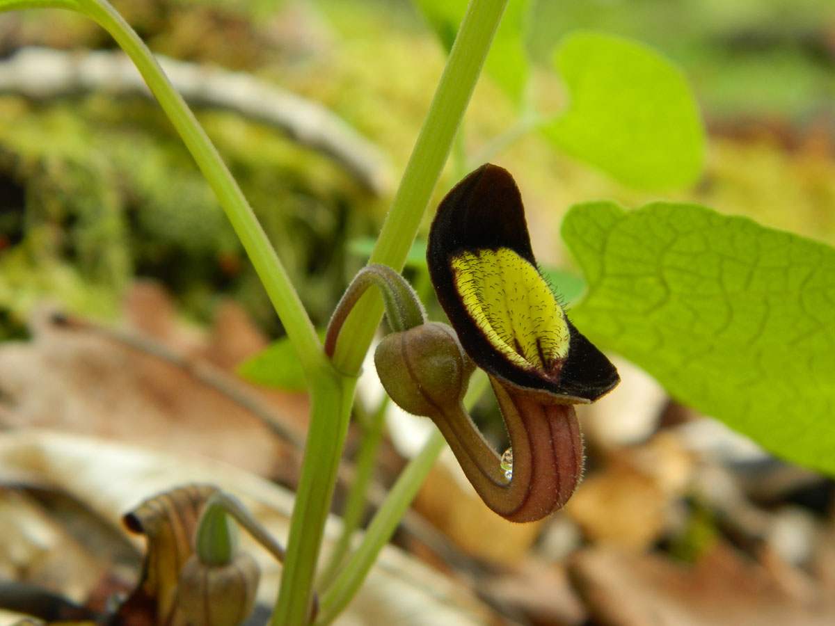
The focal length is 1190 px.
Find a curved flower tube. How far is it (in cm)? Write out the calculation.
Position in the image: (512, 349)
Opposite edges: (474, 171), (547, 514)
Apparent size = √((547 − 474)² + (514 − 171)²) = 351 px
Physical size ≈ 2.4 cm
Depth = focal length × physical size / apparent size = 1190 × 2.4 / 351 = 8.1 cm
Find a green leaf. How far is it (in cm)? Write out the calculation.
Position in the image: (627, 111)
Opposite edges: (562, 41), (692, 181)
Apparent size = √((692 − 562)² + (181 − 41)²) = 191 px
Physical size ≈ 2.5 cm
Depth = focal length × physical size / apparent size = 1190 × 2.5 / 191 = 15.6 cm
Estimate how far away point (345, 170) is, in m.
0.215
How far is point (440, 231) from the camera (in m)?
0.082
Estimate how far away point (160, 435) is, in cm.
16.9
